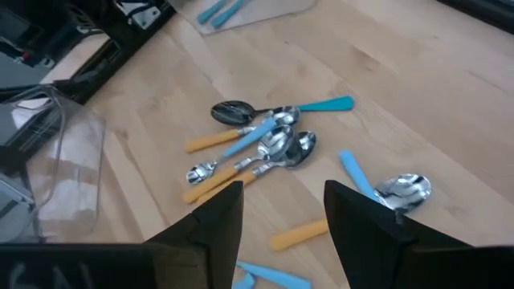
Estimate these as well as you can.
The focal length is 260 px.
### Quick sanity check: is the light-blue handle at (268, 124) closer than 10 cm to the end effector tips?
no

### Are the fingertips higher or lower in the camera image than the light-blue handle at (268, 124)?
lower

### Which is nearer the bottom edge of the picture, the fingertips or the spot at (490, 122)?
the fingertips

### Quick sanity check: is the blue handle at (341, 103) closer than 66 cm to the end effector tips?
yes

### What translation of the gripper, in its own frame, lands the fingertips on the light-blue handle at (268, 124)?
0.3 cm to the right / 4.4 cm down / 25.2 cm forward

